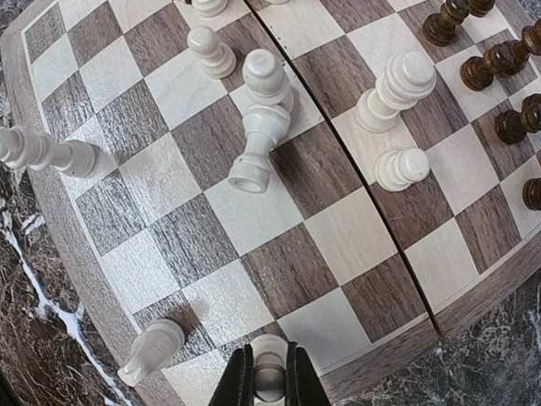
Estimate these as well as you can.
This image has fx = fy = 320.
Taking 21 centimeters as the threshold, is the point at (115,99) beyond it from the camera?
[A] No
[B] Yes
A
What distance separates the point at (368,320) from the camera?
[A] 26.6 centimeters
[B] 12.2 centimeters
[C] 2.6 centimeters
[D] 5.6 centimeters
B
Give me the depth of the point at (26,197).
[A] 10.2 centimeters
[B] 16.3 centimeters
B
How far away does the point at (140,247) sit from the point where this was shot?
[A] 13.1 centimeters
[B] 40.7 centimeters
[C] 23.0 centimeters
A
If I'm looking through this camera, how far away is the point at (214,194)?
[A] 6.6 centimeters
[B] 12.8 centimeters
B
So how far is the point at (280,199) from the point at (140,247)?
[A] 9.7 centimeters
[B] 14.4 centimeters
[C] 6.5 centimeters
C
